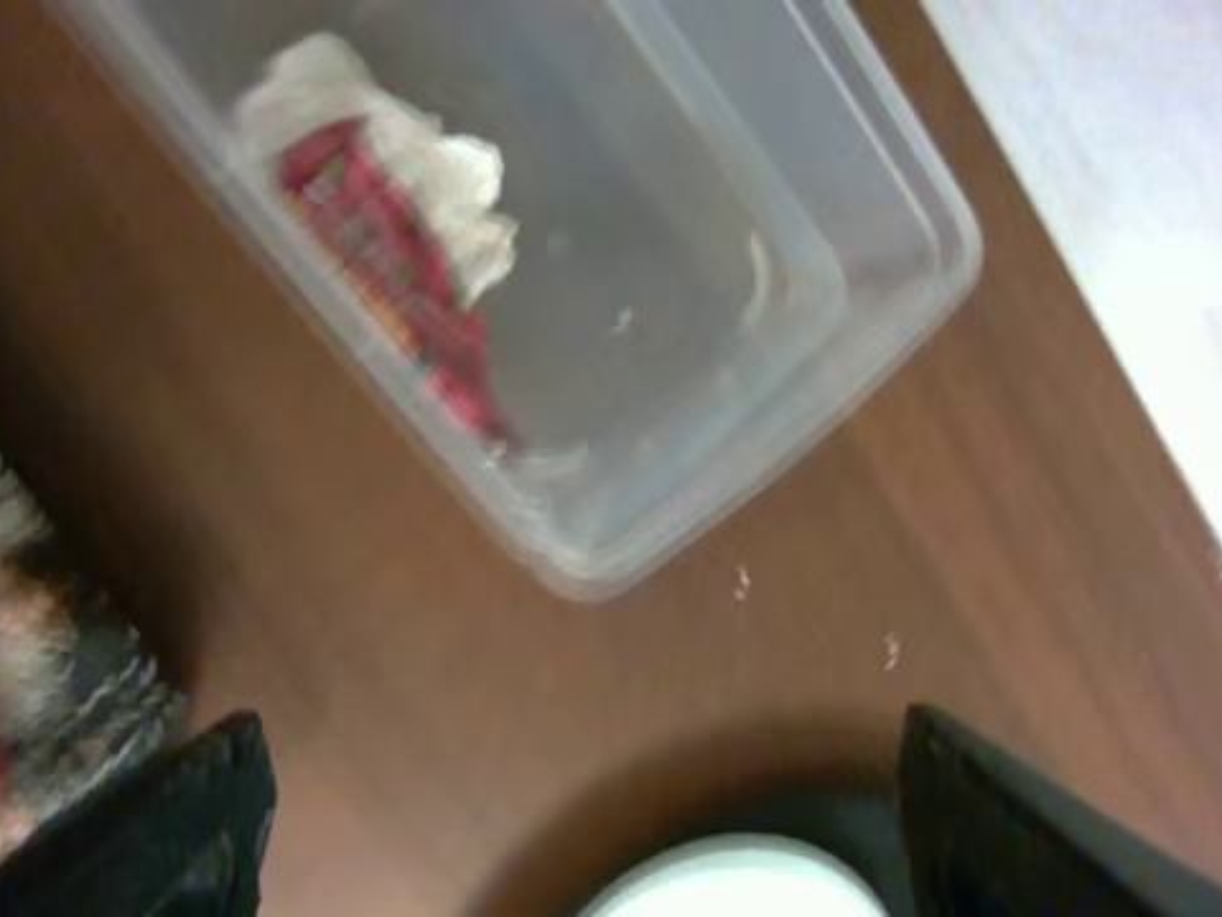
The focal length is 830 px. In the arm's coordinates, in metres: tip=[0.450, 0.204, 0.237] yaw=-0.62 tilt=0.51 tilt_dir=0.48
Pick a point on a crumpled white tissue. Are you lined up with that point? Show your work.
Crumpled white tissue: pixel (398, 154)
Spot straight below the gripper: (432, 538)
Gap right in the picture ≈ -0.017 m
Gap up in the picture ≈ 0.153 m
Picture right, in the arm's axes = (cos(yaw), sin(yaw)) = (cos(-0.62), sin(-0.62)) = (0.814, -0.581)
Picture up, in the arm's axes = (-sin(yaw), cos(yaw)) = (0.581, 0.814)
Move = gap right * picture right + gap up * picture up = -0.017 * (0.814, -0.581) + 0.153 * (0.581, 0.814) = (0.075, 0.134) m
Target = tip + move = (0.450, 0.204) + (0.075, 0.134) = (0.525, 0.338) m
Length of the move = sqrt(0.075^2 + 0.134^2) = 0.154 m
Lined up (within 0.02 m)? 0.154 >= 0.02, so no
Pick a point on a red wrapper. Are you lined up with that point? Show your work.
Red wrapper: pixel (388, 255)
Spot straight below the gripper: (432, 538)
Gap right in the picture ≈ -0.020 m
Gap up in the picture ≈ 0.115 m
Picture right, in the arm's axes = (cos(yaw), sin(yaw)) = (cos(-0.62), sin(-0.62)) = (0.814, -0.581)
Picture up, in the arm's axes = (-sin(yaw), cos(yaw)) = (0.581, 0.814)
Move = gap right * picture right + gap up * picture up = -0.020 * (0.814, -0.581) + 0.115 * (0.581, 0.814) = (0.051, 0.105) m
Target = tip + move = (0.450, 0.204) + (0.051, 0.105) = (0.501, 0.309) m
Length of the move = sqrt(0.051^2 + 0.105^2) = 0.117 m
Lined up (within 0.02 m)? 0.117 >= 0.02, so no
